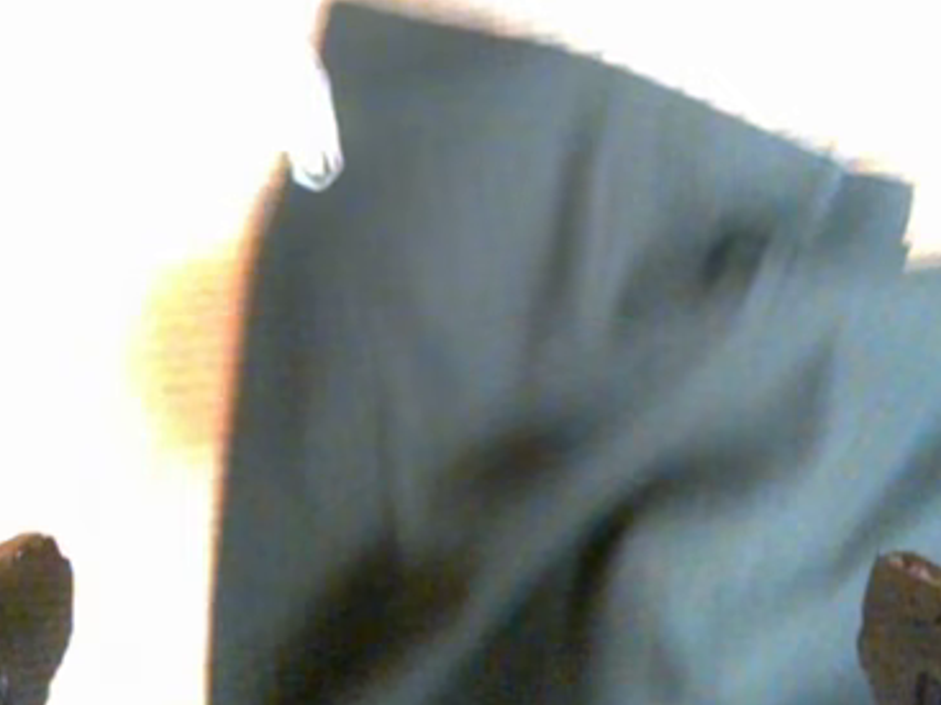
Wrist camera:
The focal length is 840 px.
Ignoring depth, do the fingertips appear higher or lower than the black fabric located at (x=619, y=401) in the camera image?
The fingertips are lower in the camera image.

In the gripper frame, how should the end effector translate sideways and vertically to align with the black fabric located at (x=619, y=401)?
It's 3.8 cm to the right and 4.6 cm down.

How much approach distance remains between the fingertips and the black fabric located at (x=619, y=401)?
10.6 cm along the approach axis.

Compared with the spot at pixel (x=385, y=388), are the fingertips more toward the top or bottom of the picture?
The fingertips are closer to the bottom edge than the spot at pixel (x=385, y=388).

